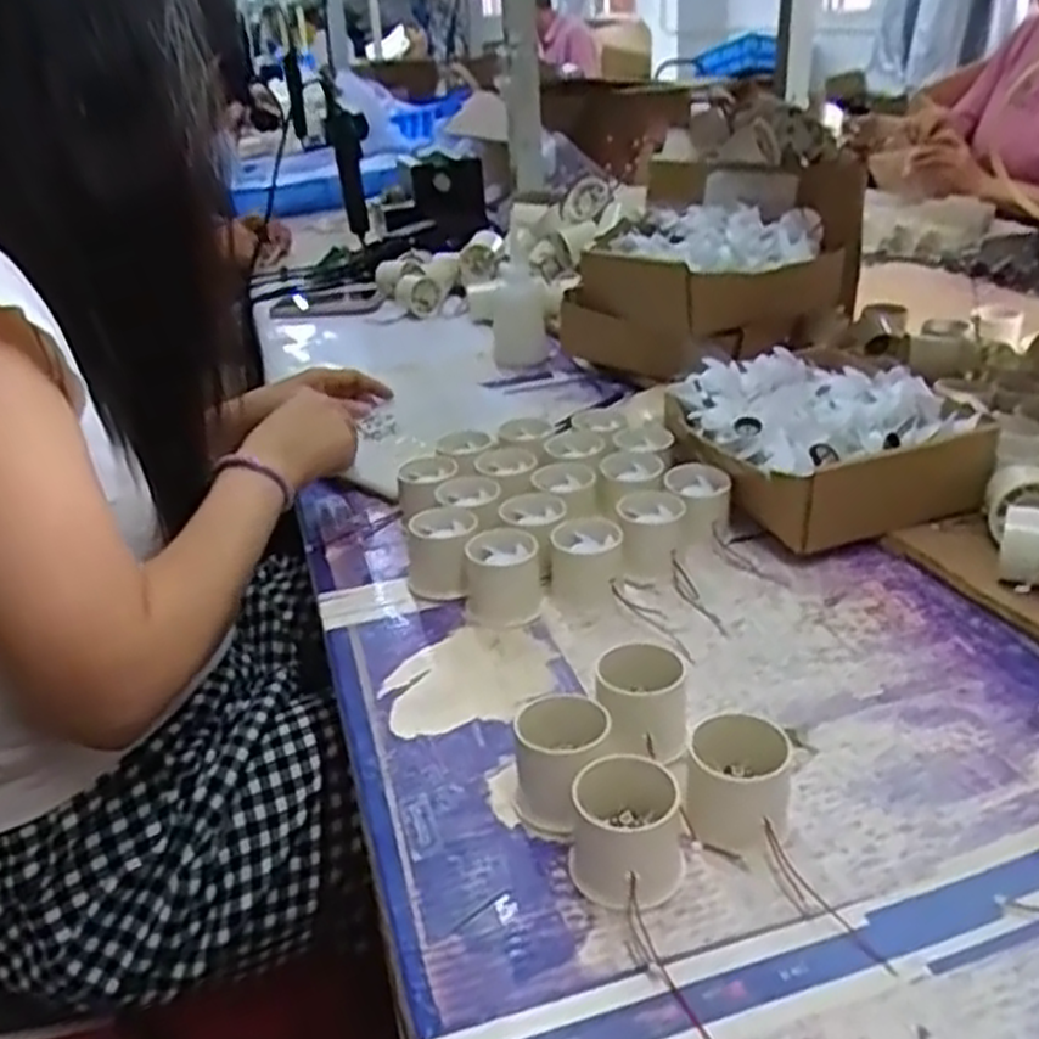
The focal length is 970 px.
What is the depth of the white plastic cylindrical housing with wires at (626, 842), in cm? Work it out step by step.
Opposite edges: (623, 753), (623, 909)
Physical size ≈ 7.6 cm
Apparent size = 909 − 753 = 156 px
Distance from the camera = focal length × physical size ÷ apparent size = 970 × 7.6 ÷ 156 = 47.3 cm
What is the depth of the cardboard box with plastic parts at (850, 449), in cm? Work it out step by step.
Opposite edges: (665, 418), (993, 469)
Physical size ≈ 27.4 cm
Apparent size = √((993 − 665)² + (469 − 418)²) = 332 px
Distance from the camera = focal length × physical size ÷ apparent size = 970 × 27.4 ÷ 332 = 80.1 cm
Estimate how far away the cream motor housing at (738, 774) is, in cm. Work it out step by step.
Opposite edges: (739, 713), (739, 852)
Physical size ≈ 7.2 cm
Apparent size = 852 − 713 = 139 px
Distance from the camera = focal length × physical size ÷ apparent size = 970 × 7.2 ÷ 139 = 50.2 cm
